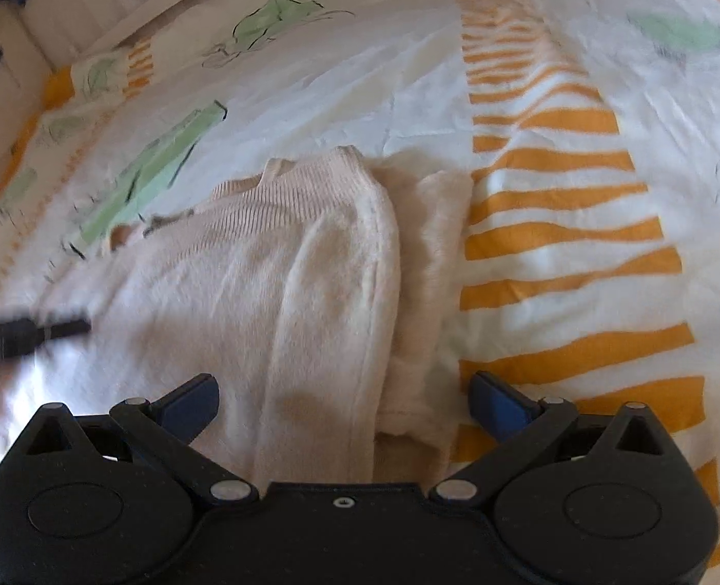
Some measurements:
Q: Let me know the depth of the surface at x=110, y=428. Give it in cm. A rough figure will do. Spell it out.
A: Seven centimetres.
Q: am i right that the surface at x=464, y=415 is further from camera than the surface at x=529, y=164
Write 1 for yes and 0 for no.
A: 0
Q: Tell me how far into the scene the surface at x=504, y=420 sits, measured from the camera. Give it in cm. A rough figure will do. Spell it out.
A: Ten centimetres.
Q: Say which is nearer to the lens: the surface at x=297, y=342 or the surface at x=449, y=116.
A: The surface at x=297, y=342.
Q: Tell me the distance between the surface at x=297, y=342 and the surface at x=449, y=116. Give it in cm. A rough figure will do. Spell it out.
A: Eighteen centimetres.
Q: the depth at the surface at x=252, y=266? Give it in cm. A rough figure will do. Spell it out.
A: Eighteen centimetres.
